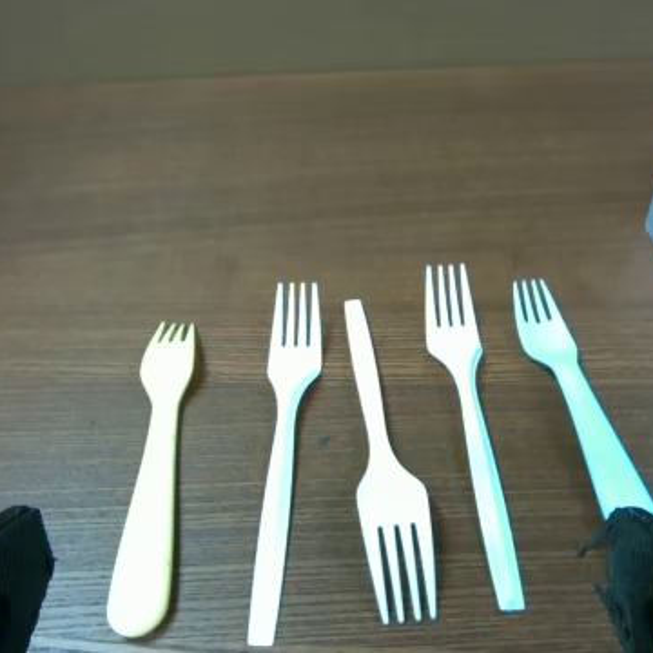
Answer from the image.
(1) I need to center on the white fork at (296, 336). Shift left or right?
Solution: left
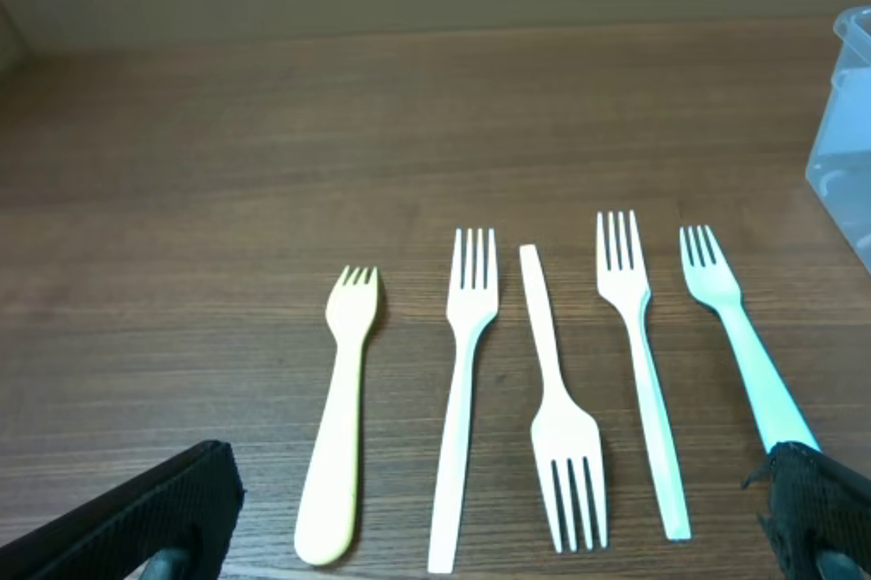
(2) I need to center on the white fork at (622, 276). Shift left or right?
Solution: right
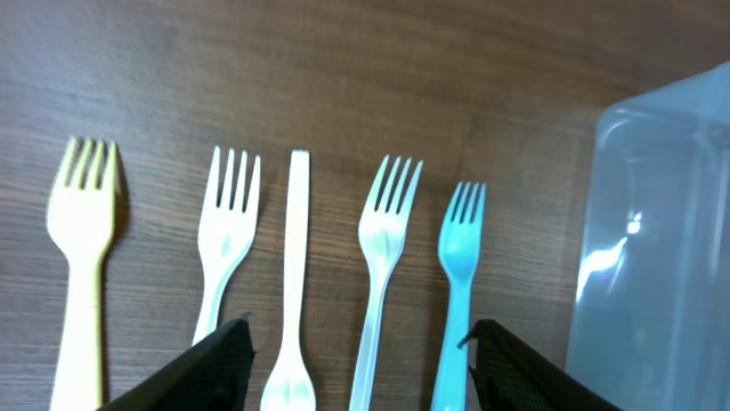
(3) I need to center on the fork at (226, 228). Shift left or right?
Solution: left
